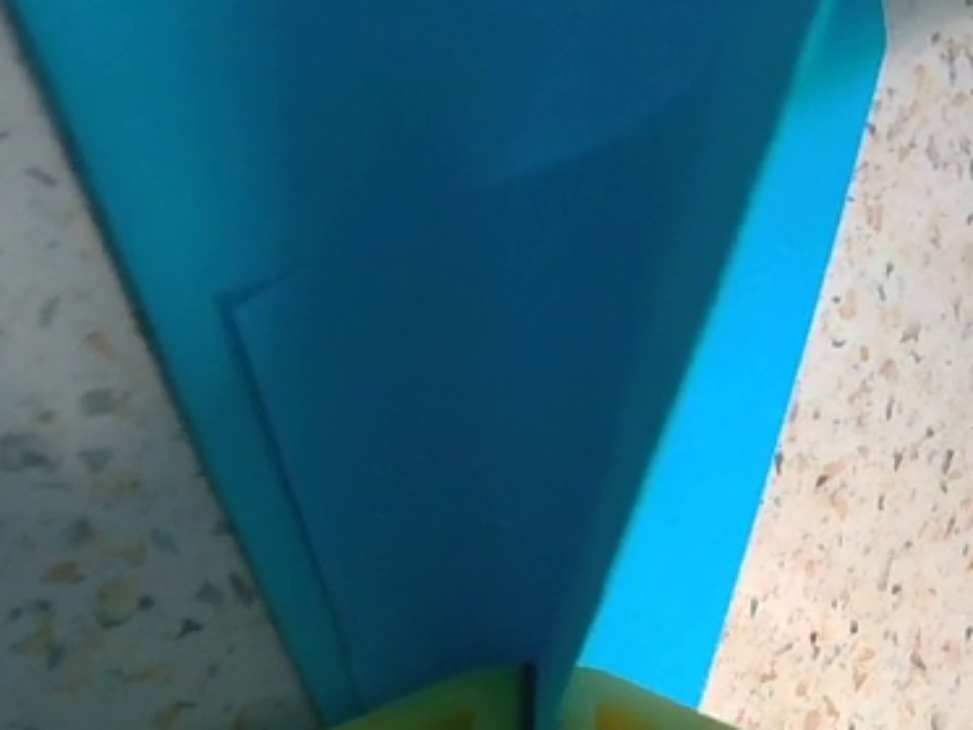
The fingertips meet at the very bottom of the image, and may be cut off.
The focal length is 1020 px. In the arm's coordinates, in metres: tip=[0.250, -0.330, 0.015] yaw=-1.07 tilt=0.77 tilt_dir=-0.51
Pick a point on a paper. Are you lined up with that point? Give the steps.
Paper: pixel (469, 113)
Going straight down, the gripper lands at: (505, 707)
Error right in the image ≈ -0.006 m
Error up in the image ≈ 0.053 m
Image right, in the arm's axes = (cos(yaw), sin(yaw)) = (cos(-1.07), sin(-1.07)) = (0.480, -0.877)
Image up, in the arm's axes = (-sin(yaw), cos(yaw)) = (0.877, 0.480)
Move = error right × image right + error up × image up = -0.006 × (0.480, -0.877) + 0.053 × (0.877, 0.480) = (0.044, 0.031) m
Target = tip + move = (0.250, -0.330) + (0.044, 0.031) = (0.294, -0.299) m
Distance to move = √(0.044² + 0.031²) = 0.054 m
Lined up (within 0.02 m)? 0.054 ≥ 0.02, so no
